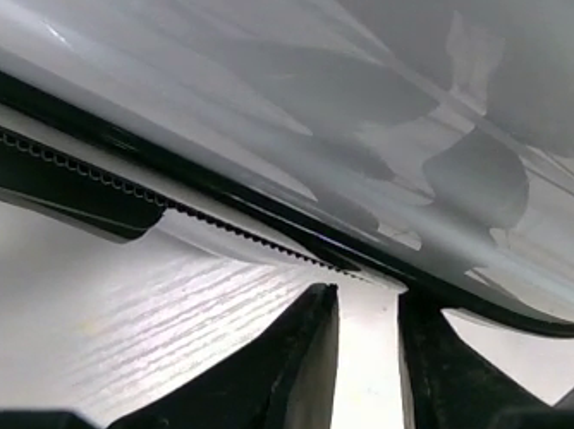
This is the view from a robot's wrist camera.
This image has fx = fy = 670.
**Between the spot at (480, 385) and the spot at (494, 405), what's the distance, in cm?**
About 0.8 cm.

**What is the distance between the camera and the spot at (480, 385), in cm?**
About 8.5 cm.

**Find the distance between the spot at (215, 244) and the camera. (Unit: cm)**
About 23.5 cm.

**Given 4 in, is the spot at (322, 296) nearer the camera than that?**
No.

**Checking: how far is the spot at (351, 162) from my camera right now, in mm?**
About 105 mm.

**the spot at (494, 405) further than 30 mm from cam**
Yes.

